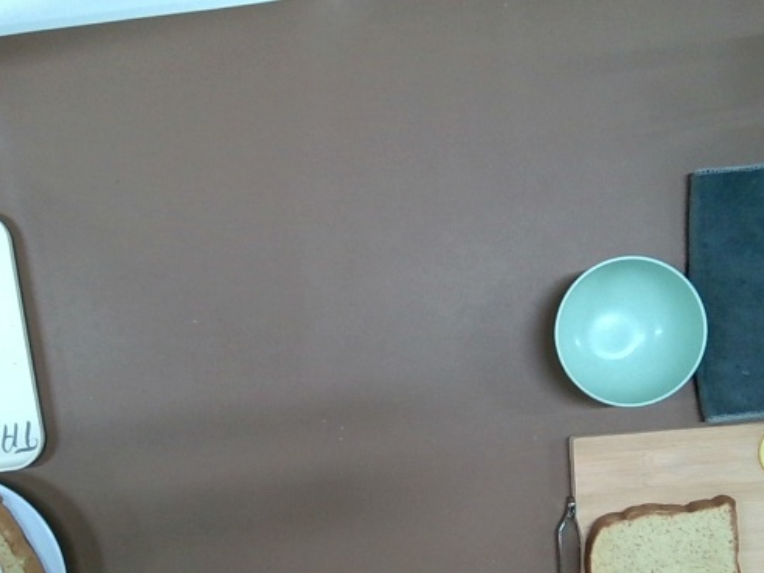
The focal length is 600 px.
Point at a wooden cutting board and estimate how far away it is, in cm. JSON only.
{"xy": [680, 466], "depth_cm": 57.8}
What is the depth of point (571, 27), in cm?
57.0
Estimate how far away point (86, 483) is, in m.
0.62
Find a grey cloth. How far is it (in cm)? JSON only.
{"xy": [755, 262], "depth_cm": 56.8}
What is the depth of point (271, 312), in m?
0.60
